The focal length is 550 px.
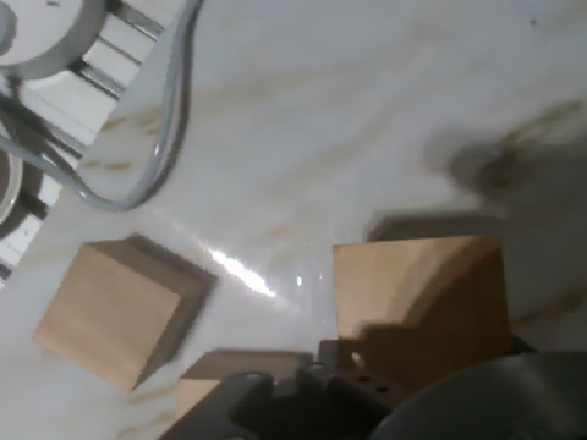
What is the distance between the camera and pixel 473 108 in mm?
354

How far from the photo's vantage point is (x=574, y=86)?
13.81 inches

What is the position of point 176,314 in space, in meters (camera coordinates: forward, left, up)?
(0.305, 0.064, -0.052)

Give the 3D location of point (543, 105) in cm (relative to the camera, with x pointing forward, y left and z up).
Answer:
(35.1, -16.1, 7.4)

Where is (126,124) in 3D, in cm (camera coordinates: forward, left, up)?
(36.7, 10.8, 6.2)

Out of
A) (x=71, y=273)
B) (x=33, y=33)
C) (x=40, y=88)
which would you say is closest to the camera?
(x=71, y=273)

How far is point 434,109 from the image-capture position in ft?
1.165

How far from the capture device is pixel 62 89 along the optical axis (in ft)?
1.223

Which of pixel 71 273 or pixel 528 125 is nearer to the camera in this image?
pixel 71 273

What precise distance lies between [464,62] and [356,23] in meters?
0.075

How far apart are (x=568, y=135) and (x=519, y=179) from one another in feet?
0.140

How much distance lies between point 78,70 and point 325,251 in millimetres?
202

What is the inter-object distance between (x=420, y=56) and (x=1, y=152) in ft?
0.890

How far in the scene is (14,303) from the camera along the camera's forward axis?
364 mm

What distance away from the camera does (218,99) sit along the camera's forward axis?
36.5 centimetres

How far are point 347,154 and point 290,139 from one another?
0.127ft

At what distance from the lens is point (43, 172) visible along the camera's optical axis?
1.218ft

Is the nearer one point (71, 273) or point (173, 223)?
point (71, 273)

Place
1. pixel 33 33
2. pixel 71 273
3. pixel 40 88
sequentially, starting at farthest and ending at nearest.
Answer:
pixel 40 88 > pixel 33 33 > pixel 71 273

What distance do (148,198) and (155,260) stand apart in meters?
0.046

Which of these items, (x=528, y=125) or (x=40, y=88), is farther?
(x=40, y=88)

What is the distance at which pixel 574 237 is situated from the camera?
1.128 ft

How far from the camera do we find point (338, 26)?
0.363 m
